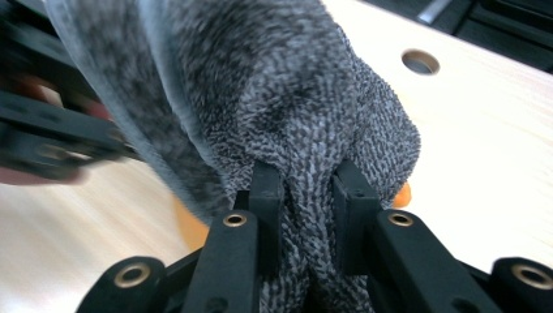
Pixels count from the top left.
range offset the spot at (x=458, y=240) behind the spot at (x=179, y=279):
18.1cm
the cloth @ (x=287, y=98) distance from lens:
8.4cm
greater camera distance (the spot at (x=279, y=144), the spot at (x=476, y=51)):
The spot at (x=476, y=51)
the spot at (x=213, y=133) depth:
9.3cm
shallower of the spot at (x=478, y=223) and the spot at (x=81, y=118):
The spot at (x=81, y=118)
